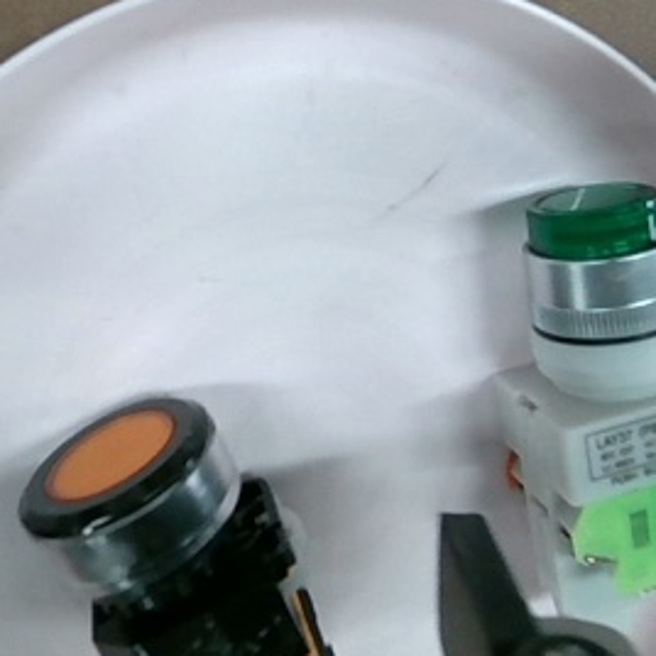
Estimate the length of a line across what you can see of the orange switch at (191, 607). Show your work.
Actual size ≈ 3.5 cm
Opposite edges: (100, 653), (295, 555)
Apparent size = √((295 − 100)² + (653 − 555)²) = 218 px
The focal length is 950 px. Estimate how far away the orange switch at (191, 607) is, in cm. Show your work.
Depth = focal length × actual size / apparent size = 950 × 3.5 / 218 = 15.3 cm
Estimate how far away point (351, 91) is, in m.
0.170
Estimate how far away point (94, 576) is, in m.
0.147
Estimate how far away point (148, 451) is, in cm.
15.4
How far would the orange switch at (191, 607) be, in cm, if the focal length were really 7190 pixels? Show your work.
Depth = focal length × actual size / apparent size = 7190 × 3.5 / 218 = 115.4 cm
